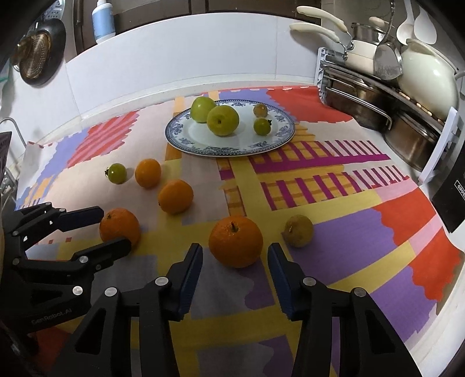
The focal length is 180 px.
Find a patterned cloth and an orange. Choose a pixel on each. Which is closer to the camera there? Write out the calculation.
Patterned cloth: at (380, 238), depth ≈ 14.2 cm
Orange: at (236, 238), depth ≈ 11.9 cm
Comparison: 11.9 < 14.2
Answer: orange
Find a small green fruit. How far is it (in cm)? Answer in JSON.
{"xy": [262, 126], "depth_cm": 25.2}
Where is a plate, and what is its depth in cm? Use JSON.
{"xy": [189, 136], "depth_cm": 27.1}
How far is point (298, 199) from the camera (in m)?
0.183
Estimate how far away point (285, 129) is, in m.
0.264
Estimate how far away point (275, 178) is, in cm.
20.4
